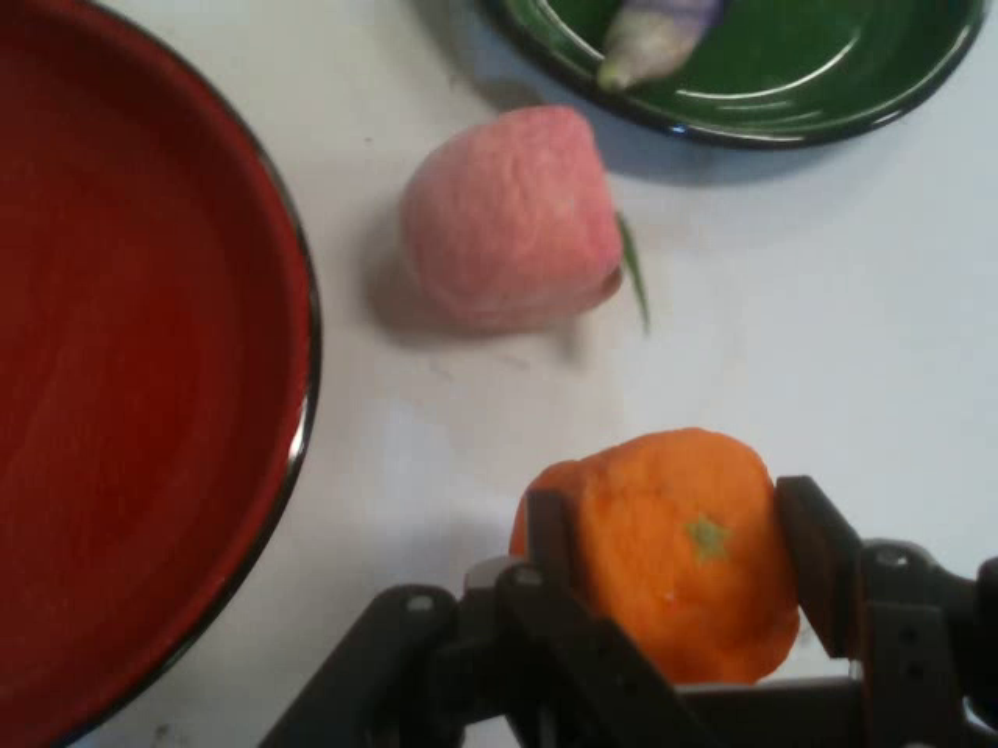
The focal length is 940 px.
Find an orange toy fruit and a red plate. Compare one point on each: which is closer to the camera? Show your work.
Orange toy fruit: pixel (679, 552), depth ≈ 16.5 cm
Red plate: pixel (142, 391), depth ≈ 29.0 cm
Comparison: 16.5 < 29.0
Answer: orange toy fruit
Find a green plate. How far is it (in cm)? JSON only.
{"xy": [874, 86], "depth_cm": 35.3}
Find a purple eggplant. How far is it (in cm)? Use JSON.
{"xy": [655, 31], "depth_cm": 32.0}
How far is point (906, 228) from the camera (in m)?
0.36
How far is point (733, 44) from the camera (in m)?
0.36
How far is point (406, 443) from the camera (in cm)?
30.6
